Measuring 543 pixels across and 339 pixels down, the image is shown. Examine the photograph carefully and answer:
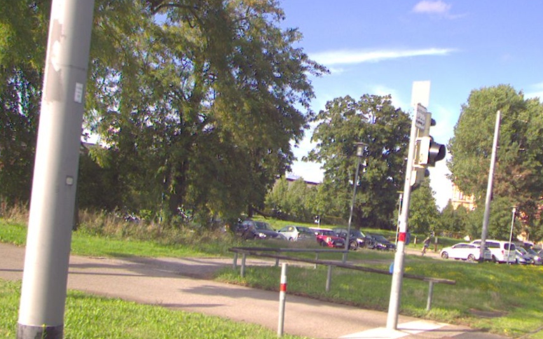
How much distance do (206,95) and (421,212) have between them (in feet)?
139

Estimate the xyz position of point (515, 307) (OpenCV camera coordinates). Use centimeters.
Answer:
(606, 327, 1490)

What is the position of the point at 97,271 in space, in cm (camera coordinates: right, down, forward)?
(-346, 199, 1273)

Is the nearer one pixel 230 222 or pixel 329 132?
pixel 230 222

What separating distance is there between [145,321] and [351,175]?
60665 mm

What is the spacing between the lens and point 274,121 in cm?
2936

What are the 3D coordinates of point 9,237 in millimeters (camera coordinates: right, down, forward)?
(-6407, 1638, 15823)

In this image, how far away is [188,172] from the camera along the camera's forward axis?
2466cm

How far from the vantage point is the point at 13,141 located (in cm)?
2623

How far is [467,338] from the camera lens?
385 inches

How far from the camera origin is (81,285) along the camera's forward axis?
10765 mm

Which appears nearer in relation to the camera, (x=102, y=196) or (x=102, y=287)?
(x=102, y=287)

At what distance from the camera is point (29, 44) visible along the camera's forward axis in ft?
41.5

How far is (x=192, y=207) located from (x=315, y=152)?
1748 inches

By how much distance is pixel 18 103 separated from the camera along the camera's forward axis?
28928mm

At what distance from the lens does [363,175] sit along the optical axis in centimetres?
6721

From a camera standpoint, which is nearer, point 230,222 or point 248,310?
point 248,310

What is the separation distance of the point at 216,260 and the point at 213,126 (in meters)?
7.40

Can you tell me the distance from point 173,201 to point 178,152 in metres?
3.60

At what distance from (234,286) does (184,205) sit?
1449 cm

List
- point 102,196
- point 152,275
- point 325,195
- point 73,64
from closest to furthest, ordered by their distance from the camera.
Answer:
point 73,64 → point 152,275 → point 102,196 → point 325,195

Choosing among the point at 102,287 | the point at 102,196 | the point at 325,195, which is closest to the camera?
the point at 102,287

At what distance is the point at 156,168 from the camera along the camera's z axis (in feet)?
86.5
